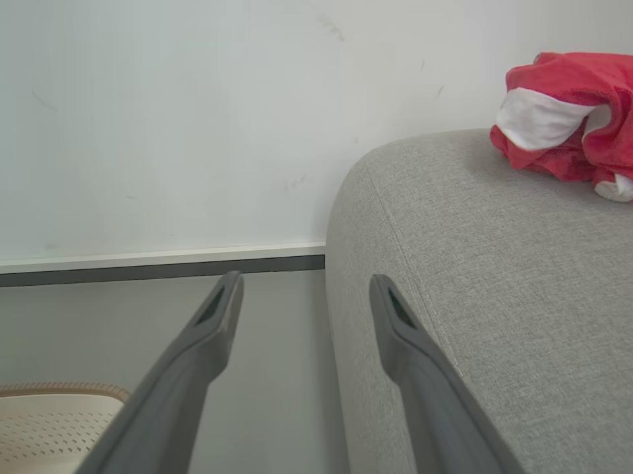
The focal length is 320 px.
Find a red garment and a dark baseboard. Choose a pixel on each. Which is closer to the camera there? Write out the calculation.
Red garment: pixel (602, 119), depth ≈ 19.4 cm
Dark baseboard: pixel (309, 262), depth ≈ 67.0 cm
Compare the depths: 19.4 < 67.0
Answer: red garment
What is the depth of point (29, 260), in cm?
62.7
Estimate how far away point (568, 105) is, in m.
0.194
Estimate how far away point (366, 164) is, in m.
0.354
